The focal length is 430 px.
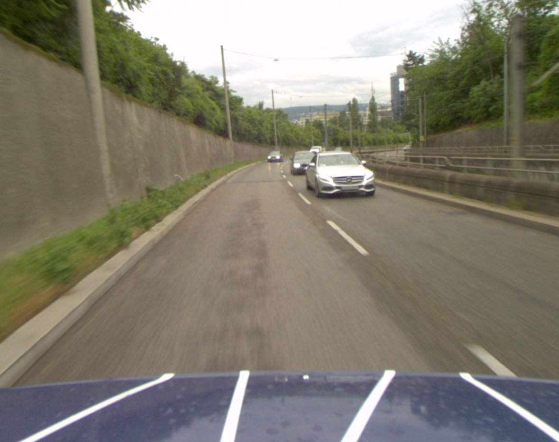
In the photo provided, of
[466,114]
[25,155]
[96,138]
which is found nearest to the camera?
[25,155]

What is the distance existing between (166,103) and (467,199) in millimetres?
19090

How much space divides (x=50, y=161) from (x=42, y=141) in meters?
0.37

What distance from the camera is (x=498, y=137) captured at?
4420cm

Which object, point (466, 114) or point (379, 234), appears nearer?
point (379, 234)

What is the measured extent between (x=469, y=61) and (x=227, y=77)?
32959 mm

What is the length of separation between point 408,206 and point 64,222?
332 inches

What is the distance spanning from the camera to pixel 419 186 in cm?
1419

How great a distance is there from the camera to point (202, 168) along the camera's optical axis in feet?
80.3

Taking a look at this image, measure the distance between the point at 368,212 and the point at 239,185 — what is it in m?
10.5

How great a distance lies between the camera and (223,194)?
16.8 meters

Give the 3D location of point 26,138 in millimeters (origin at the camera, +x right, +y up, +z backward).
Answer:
(-3889, 1248, -6149)

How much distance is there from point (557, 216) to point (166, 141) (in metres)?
12.7

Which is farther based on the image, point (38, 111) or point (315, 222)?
point (315, 222)

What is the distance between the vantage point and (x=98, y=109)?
353 inches

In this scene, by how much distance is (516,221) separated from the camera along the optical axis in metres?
8.62

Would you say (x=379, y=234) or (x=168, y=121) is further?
(x=168, y=121)

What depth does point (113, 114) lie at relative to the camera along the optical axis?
10.4 metres

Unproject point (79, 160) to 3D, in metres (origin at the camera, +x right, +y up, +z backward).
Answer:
(-3.94, 1.17, -8.01)

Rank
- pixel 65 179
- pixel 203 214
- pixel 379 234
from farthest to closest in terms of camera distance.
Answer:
pixel 203 214 > pixel 379 234 > pixel 65 179

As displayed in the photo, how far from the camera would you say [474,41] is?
59.1 metres

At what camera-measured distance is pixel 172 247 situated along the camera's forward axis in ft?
25.3

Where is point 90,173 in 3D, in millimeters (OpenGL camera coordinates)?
(-3910, 971, -8504)
